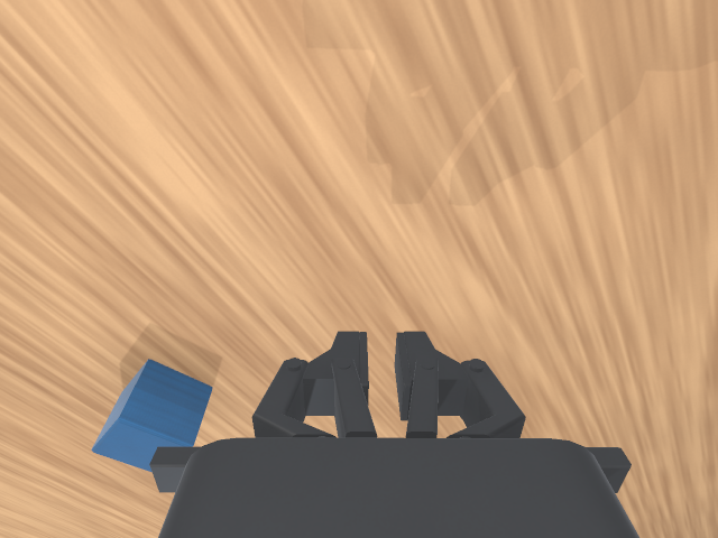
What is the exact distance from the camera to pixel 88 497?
328mm

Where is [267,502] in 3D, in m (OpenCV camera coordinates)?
(-0.018, 0.047, 0.086)

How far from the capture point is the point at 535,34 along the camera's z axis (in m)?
0.133

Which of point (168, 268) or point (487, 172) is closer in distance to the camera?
point (487, 172)

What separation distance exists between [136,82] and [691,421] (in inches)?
13.25

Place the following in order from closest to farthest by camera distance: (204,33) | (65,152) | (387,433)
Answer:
1. (204,33)
2. (65,152)
3. (387,433)

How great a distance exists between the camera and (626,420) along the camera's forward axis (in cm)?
26.0

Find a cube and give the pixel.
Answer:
[153, 415]

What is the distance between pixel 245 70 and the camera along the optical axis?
0.140 m

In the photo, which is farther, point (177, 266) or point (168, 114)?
point (177, 266)

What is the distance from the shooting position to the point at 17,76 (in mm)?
142

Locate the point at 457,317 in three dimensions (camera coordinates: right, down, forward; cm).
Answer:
(4.7, 2.4, 20.8)

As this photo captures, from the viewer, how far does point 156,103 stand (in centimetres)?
14.7

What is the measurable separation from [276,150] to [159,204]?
0.177 ft

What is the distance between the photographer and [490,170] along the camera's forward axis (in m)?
0.161

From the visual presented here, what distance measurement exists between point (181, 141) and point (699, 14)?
0.171 meters

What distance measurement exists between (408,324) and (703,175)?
0.432 ft

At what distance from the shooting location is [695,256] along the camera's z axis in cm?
18.4
